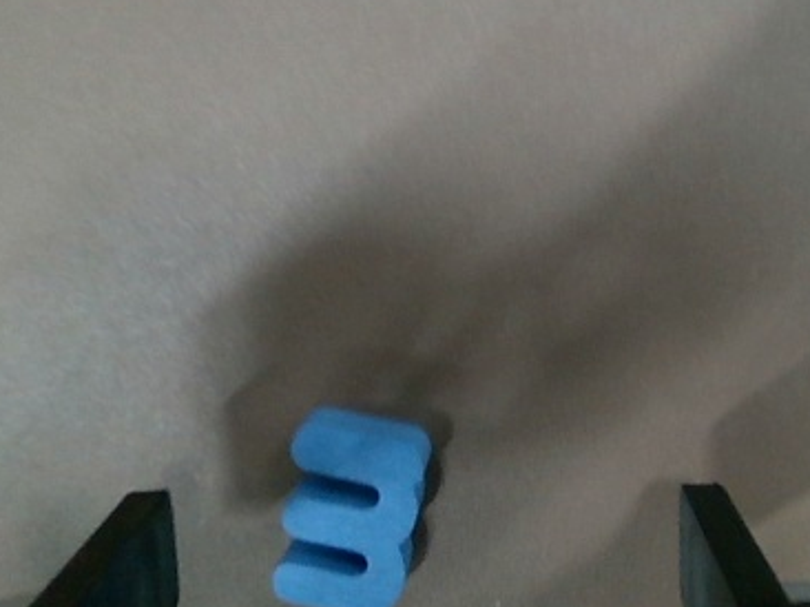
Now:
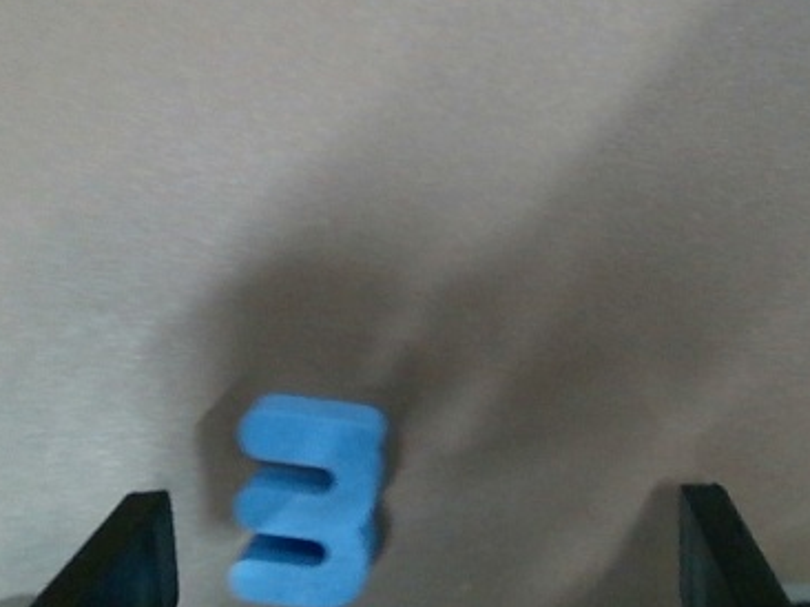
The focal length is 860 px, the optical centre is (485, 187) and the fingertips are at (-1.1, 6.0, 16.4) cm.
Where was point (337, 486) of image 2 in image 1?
[382, 502]
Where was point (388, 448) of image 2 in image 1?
[432, 468]
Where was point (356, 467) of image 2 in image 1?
[402, 485]
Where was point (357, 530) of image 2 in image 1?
[399, 544]
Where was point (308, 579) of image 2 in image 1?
[349, 587]
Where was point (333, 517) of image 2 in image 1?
[376, 531]
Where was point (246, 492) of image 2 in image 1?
[292, 499]
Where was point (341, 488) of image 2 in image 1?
[386, 504]
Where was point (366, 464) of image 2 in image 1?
[411, 482]
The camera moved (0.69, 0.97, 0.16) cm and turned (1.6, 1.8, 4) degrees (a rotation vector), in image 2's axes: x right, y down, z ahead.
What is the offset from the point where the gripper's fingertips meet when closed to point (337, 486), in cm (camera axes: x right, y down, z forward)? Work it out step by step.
Match in image 1: (382, 502)
Lens distortion: small
With the camera's turn undone = (382, 502) rotated by (-1.6, -1.8, -4) degrees = (377, 538)
Shift in y = 538 − 486 = 52 px
Pixels from centre = 538 − 187 = 351 px
Depth = (focal length × move down − pixels from centre × move ahead) / shift = (860 × 0.97 − 351 × 0.16) / 52 = (834.2 − 56.16) / 52 = 778.04 / 52 = 15.0 cm
Right of the camera = (x − centre x) × depth / focal length = (337 − 485) × 15.0 / 860 = -2.6 cm
Down from the camera = (y − centre y) × depth / focal length = (486 − 187) × 15.0 / 860 = 5.2 cm
Offset = (right, down, depth) − fingertips = (-2.6, 5.2, 15.0) − (-1.1, 6.0, 16.4) = (-1.5, -0.8, -1.4) cm
Between the fingers? yes
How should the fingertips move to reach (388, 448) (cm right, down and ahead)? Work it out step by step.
Match in image 1: (432, 468)
Lens distortion: small
With the camera's turn undone = (432, 468) rotated by (-1.6, -1.8, -4) degrees = (425, 499)
Shift in y = 499 − 448 = 51 px
Pixels from centre = 499 − 187 = 312 px
Depth = (focal length × move down − pixels from centre × move ahead) / shift = (860 × 0.97 − 312 × 0.16) / 51 = (834.2 − 49.92) / 51 = 784.28 / 51 = 15.4 cm
Right of the camera = (x − centre x) × depth / focal length = (388 − 485) × 15.4 / 860 = -1.7 cm
Down from the camera = (y − centre y) × depth / focal length = (448 − 187) × 15.4 / 860 = 4.7 cm
Offset = (right, down, depth) − fingertips = (-1.7, 4.7, 15.4) − (-1.1, 6.0, 16.4) = (-0.6, -1.3, -1.0) cm
Between the fingers? maybe
